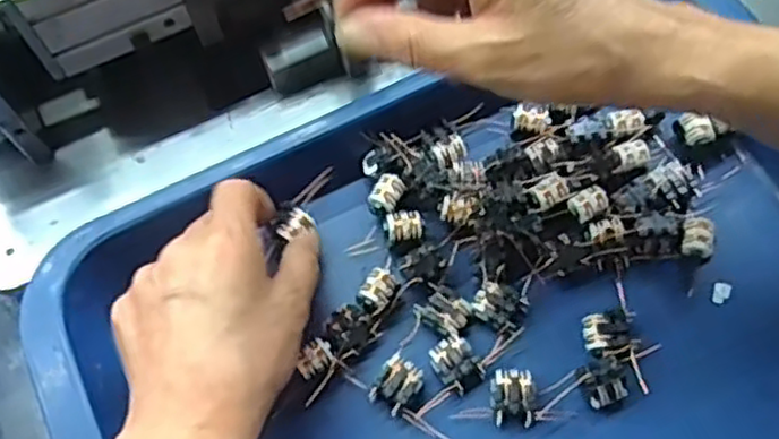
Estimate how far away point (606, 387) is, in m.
0.348
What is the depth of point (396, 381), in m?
0.359
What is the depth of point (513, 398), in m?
0.354
